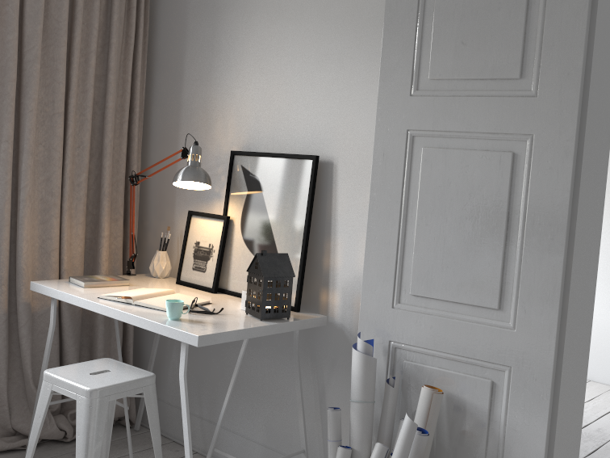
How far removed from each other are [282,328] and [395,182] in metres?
0.66

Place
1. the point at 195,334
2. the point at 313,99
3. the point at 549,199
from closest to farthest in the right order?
the point at 549,199 → the point at 195,334 → the point at 313,99

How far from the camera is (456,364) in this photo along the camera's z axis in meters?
2.33

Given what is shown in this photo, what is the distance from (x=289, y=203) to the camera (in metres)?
2.87

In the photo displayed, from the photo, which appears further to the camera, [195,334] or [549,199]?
[195,334]

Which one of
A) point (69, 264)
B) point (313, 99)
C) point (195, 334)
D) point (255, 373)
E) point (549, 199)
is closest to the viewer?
point (549, 199)

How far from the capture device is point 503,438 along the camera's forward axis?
2252 millimetres

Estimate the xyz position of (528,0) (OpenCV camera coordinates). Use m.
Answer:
(0.68, -0.70, 2.18)

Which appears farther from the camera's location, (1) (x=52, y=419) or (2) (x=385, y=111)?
(1) (x=52, y=419)

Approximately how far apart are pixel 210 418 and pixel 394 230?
1412 millimetres

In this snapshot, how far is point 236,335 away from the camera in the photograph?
2414mm

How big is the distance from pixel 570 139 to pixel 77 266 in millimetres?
2242

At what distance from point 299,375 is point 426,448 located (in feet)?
2.23

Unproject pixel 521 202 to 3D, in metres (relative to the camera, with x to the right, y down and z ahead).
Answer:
(0.67, -0.08, 2.20)

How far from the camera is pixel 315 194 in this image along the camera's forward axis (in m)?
2.85

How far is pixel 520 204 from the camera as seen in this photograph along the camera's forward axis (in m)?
2.21

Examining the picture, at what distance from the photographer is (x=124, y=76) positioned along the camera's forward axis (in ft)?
11.3

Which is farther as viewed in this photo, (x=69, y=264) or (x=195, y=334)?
(x=69, y=264)

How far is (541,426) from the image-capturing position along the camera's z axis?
2187 millimetres

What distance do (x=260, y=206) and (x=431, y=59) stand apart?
0.99 metres

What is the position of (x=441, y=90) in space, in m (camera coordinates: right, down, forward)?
(0.45, -0.45, 2.33)

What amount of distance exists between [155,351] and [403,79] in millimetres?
1826

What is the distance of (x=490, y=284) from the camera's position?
226cm
